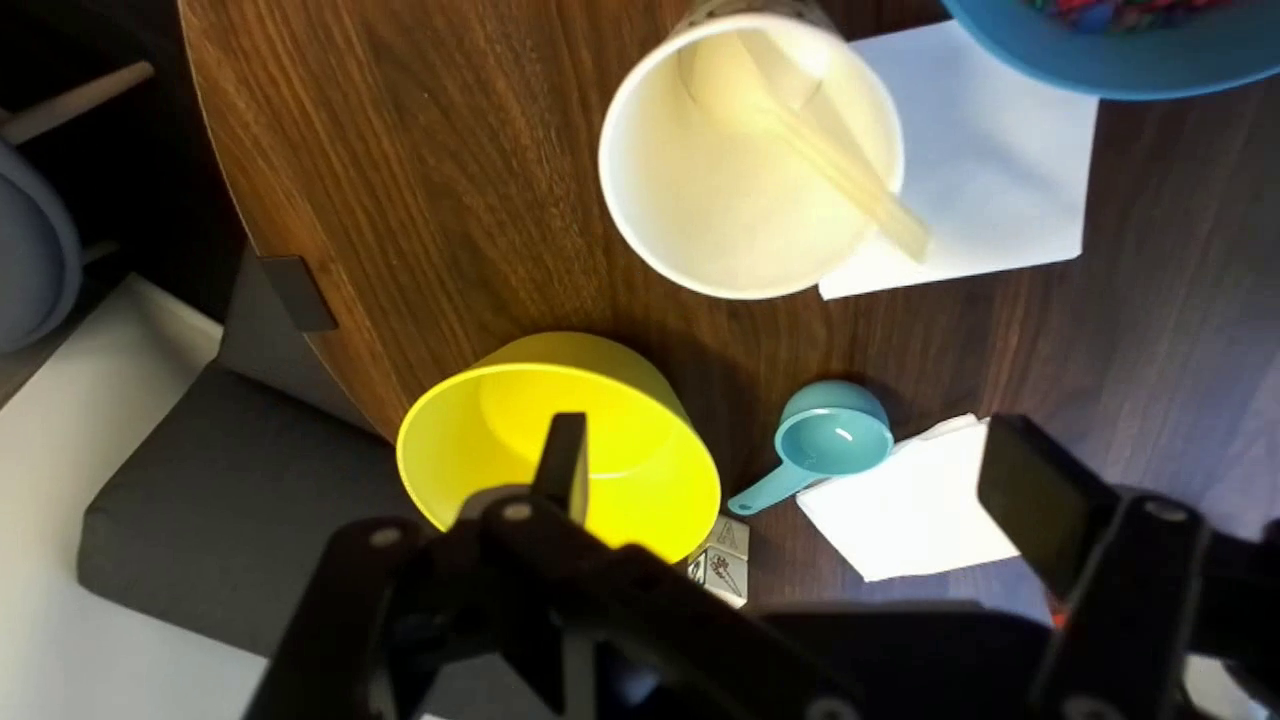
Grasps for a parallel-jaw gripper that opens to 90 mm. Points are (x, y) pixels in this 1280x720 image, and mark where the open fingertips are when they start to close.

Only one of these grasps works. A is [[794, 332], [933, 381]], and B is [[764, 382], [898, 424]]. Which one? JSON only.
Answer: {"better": "B", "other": "slips"}

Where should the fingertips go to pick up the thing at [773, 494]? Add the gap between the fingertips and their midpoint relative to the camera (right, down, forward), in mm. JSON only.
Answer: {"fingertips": [[756, 396], [899, 422]], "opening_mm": 83, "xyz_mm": [104, 26, 418]}

